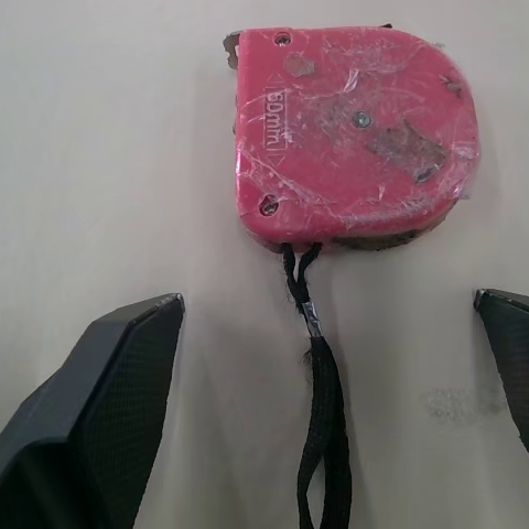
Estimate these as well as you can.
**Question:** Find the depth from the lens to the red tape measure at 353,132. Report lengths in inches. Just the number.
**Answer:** 4.1

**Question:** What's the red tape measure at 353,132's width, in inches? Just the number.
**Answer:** 2.3

